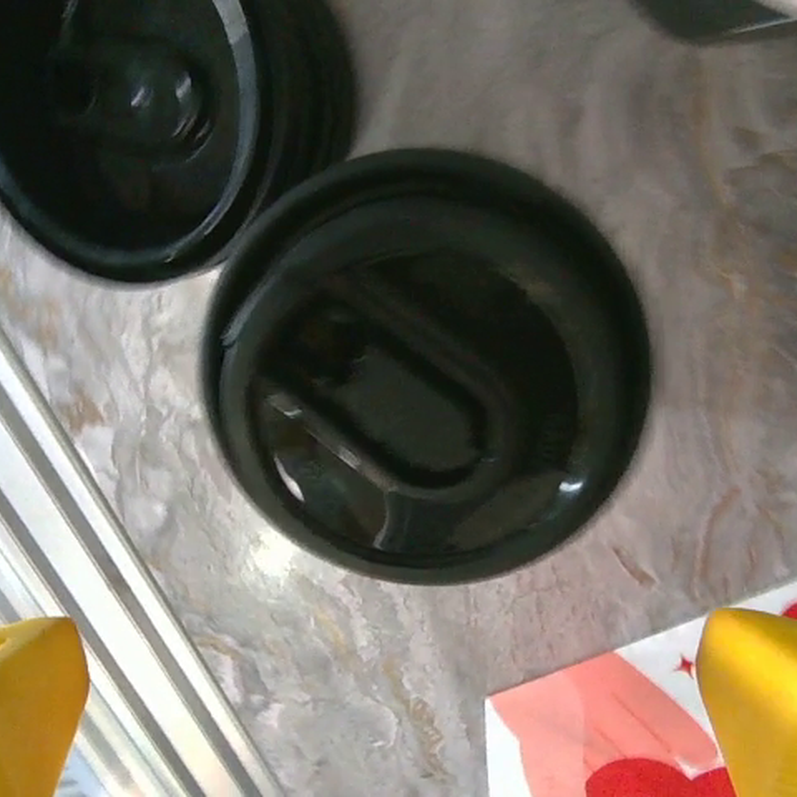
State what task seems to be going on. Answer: Picking up or stacking black lids
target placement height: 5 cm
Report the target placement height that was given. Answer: The target placement height is 5 cm.
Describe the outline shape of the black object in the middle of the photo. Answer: It is round.
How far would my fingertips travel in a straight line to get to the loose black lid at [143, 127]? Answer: roughly 140 mm
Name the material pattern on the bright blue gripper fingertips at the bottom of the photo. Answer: The gripper fingertips are yellow, not blue, and they look plain with no pattern.
